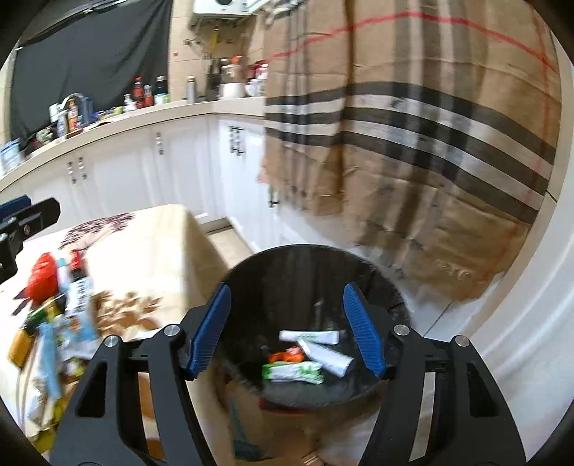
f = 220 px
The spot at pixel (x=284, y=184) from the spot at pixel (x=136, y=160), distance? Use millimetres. 847 millimetres.
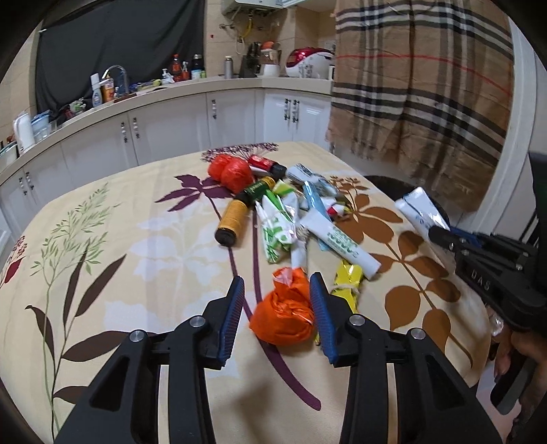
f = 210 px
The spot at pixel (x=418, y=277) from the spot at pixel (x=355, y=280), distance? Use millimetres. 85 millimetres.
